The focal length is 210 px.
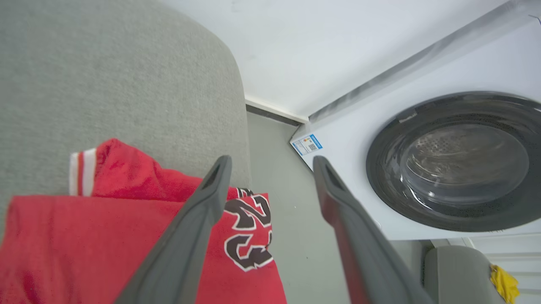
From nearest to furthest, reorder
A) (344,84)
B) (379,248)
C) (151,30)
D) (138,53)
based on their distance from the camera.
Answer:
(379,248), (138,53), (151,30), (344,84)

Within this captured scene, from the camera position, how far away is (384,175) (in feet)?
2.20

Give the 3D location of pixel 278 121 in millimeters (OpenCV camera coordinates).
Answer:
(35, -107, 773)

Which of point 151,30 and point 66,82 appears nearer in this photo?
point 66,82

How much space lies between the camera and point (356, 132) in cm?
68.5

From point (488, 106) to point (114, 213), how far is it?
686 mm

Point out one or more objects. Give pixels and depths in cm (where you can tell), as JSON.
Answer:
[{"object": "washing machine", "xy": [448, 160]}, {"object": "garment", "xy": [84, 240]}, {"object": "grey cushion", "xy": [105, 76], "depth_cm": 19.1}]

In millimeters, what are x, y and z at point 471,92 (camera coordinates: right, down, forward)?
(475, -136, 466)

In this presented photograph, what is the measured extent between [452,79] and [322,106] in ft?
1.25

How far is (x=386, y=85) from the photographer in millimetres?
592

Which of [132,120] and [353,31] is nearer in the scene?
[132,120]

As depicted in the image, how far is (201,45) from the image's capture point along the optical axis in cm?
30.4

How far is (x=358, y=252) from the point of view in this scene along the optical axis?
62 millimetres

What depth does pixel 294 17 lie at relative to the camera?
0.46 meters

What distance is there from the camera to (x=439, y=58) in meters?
0.50

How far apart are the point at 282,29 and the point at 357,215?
0.51m

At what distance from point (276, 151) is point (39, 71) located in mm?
626

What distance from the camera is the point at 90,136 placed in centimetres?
16.6
